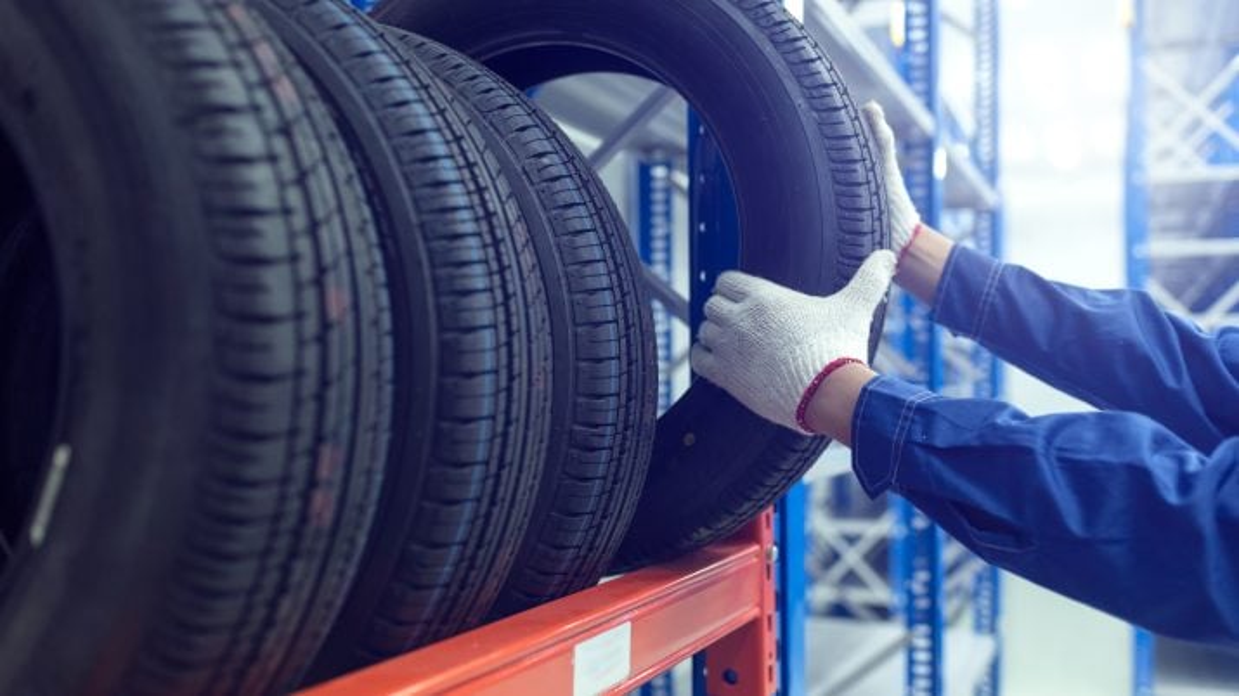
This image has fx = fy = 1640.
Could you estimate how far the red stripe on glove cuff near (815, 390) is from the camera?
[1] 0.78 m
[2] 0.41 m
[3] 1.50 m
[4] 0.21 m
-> [3]
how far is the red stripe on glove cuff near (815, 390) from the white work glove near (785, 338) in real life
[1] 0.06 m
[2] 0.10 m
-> [1]
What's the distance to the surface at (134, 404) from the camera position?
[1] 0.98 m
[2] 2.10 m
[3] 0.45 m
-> [1]
